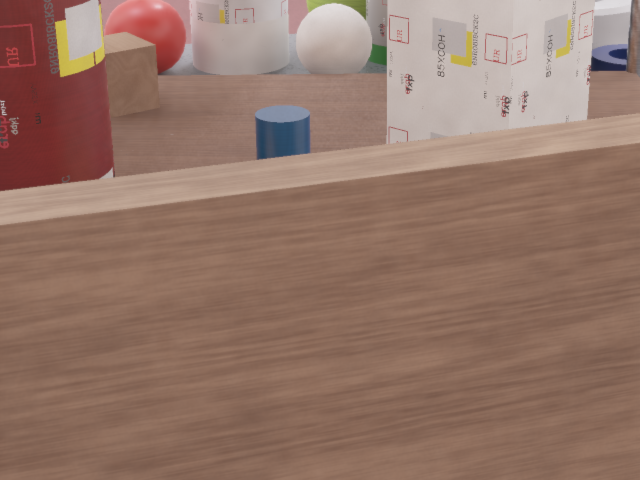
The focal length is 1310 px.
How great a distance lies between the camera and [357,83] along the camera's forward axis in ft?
2.985

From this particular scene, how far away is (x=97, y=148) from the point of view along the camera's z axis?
0.660 metres

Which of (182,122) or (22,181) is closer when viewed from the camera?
(22,181)

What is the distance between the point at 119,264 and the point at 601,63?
0.720 meters

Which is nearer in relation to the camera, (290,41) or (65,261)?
(65,261)

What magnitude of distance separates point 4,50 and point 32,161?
0.057 metres

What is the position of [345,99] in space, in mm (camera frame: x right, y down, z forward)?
(17, -94, 876)

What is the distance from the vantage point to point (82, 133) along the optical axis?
648 mm

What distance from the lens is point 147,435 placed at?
0.303 meters

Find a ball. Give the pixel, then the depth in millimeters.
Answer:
(333, 40), 940 millimeters

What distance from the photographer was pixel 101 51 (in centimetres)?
65.4

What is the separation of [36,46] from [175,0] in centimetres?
346.3

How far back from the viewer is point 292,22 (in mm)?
3730

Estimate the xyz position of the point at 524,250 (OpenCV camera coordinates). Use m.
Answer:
(0.049, 0.003, 0.316)

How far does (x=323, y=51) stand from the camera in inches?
37.12

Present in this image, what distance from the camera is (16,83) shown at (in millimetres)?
621

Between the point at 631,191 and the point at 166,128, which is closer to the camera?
the point at 631,191

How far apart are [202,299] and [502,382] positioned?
83 millimetres
